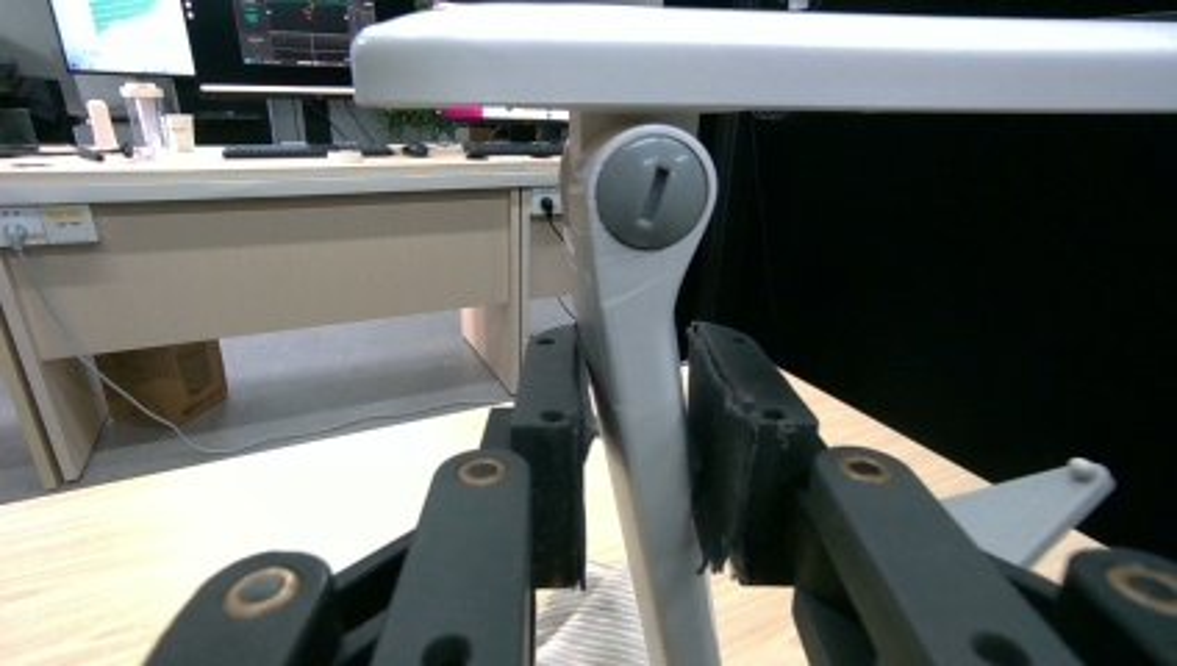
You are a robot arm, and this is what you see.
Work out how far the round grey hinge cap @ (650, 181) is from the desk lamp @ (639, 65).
0.6 in
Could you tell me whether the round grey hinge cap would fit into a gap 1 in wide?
Yep
